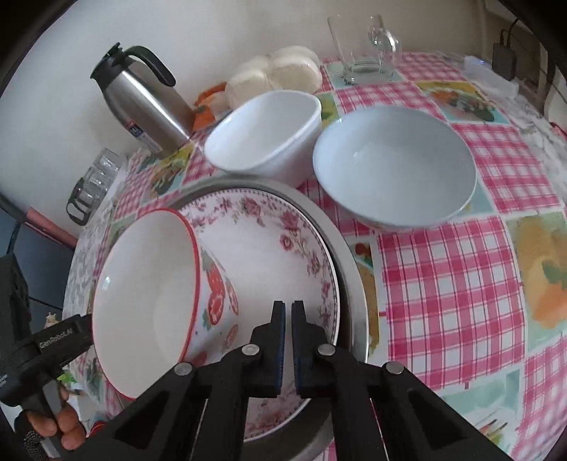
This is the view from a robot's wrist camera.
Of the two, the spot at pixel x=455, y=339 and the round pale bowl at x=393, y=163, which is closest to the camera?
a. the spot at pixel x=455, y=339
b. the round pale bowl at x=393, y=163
a
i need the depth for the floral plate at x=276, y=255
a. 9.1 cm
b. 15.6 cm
b
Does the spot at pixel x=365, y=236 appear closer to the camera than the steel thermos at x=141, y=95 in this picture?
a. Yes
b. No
a
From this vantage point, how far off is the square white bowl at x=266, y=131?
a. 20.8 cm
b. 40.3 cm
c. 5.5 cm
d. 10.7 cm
a
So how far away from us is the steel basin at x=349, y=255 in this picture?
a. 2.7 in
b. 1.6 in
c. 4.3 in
c
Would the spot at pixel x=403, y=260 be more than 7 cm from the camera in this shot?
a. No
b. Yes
b
